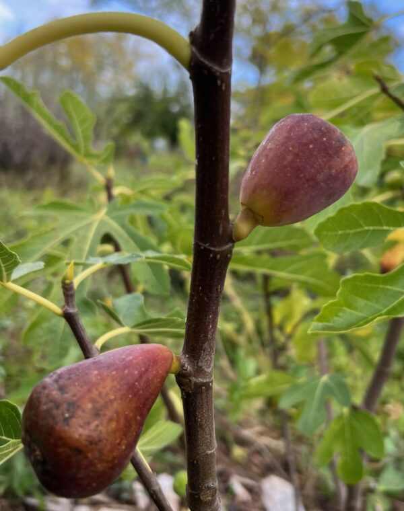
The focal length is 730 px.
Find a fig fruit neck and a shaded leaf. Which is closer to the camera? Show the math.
Fig fruit neck: at (244, 224), depth ≈ 26.4 cm
Shaded leaf: at (292, 269), depth ≈ 45.3 cm
Comparison: 26.4 < 45.3
Closer to the camera: fig fruit neck
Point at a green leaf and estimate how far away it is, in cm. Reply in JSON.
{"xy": [93, 233], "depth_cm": 43.5}
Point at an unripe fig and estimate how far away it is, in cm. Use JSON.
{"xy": [92, 417], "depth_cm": 24.5}
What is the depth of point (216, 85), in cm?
24.2
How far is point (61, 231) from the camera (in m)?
0.432
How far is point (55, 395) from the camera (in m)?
0.246
